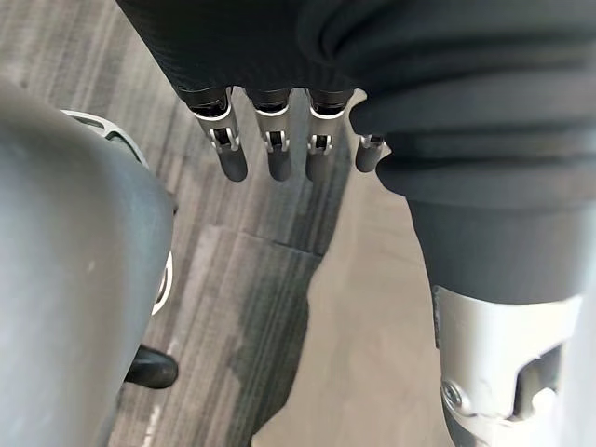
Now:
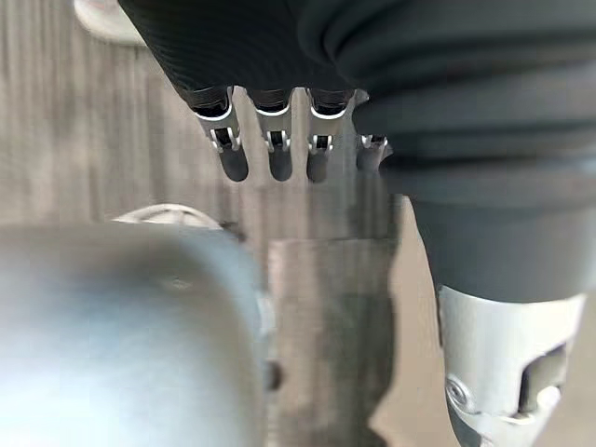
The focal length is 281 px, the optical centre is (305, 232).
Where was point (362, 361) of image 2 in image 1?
[271, 378]
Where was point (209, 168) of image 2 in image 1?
[162, 129]
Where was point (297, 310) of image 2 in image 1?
[215, 305]
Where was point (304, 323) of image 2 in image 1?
[219, 321]
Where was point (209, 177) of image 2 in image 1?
[158, 138]
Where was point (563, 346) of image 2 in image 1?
on the gripper
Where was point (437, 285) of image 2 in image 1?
on the gripper
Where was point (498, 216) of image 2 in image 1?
on the gripper
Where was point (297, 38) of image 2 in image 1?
on the gripper
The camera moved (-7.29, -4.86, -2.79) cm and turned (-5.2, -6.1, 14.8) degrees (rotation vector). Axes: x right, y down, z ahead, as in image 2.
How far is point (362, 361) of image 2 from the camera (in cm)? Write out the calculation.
Match in image 1: (271, 378)
Lens distortion: small
With the camera's turn undone = (271, 378) rotated by (5.2, 6.1, -14.8) degrees = (335, 347)
Shift in x = 335 − 362 = -27 px
Pixels from centre = 335 − 305 = 30 px
Depth = (focal length × move right − pixels from centre × move ahead) / shift = (281 × (-7.29) − 30 × (-2.79)) / (-27) = (-2048.49 − (-83.7)) / (-27) = -1964.79 / (-27) = 72.8 cm
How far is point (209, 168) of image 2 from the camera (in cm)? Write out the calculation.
Match in image 1: (162, 129)
Lens distortion: small
With the camera's turn undone = (162, 129) rotated by (5.2, 6.1, -14.8) degrees = (170, 142)
Shift in x = 170 − 209 = -39 px
Pixels from centre = 170 − 305 = -135 px
Depth = (focal length × move right − pixels from centre × move ahead) / shift = (281 × (-7.29) − (-135) × (-2.79)) / (-39) = (-2048.49 − 376.65) / (-39) = -2425.14 / (-39) = 62.2 cm
